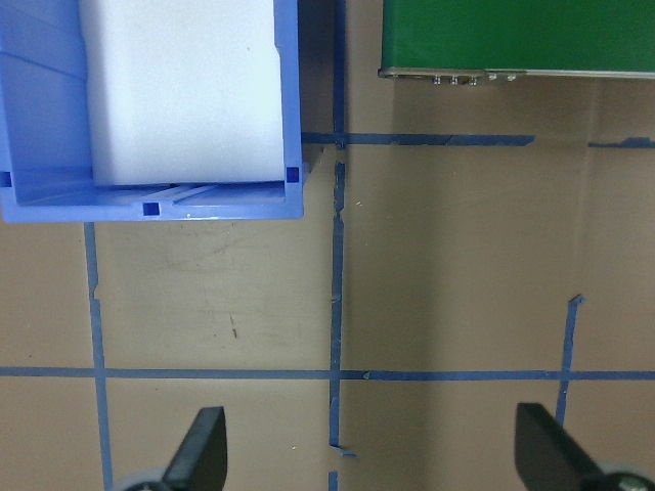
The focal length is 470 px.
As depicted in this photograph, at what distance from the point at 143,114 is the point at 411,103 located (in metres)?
0.240

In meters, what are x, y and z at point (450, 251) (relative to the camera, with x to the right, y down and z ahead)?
(0.118, 0.005, 0.468)

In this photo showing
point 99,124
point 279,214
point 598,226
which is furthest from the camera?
point 598,226

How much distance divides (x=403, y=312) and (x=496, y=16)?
276 mm

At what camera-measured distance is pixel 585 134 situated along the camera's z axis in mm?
447

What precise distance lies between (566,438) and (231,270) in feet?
1.264

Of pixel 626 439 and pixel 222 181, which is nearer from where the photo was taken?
pixel 222 181

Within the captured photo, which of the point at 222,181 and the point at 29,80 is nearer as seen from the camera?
the point at 29,80

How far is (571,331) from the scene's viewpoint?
1.590 ft

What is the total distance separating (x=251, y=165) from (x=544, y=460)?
1.146 feet

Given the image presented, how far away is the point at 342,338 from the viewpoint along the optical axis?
48.5 centimetres

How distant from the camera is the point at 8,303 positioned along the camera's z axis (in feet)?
1.559

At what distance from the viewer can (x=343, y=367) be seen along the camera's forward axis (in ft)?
1.610

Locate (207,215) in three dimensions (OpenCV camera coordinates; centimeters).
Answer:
(-8.3, -2.0, 31.6)

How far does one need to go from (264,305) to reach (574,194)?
0.323 metres

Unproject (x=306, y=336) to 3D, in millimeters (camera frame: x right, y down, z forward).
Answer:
(-26, 92, 484)

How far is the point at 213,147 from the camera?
41.8 cm

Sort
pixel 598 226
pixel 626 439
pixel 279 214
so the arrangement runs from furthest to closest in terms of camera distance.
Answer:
pixel 626 439 → pixel 598 226 → pixel 279 214

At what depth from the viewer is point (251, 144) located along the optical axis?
417 mm

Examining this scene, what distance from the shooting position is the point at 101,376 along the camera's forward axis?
491 mm

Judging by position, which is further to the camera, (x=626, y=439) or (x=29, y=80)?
(x=626, y=439)

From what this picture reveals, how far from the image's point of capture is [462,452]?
51.0 cm

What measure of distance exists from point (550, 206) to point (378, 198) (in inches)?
6.59
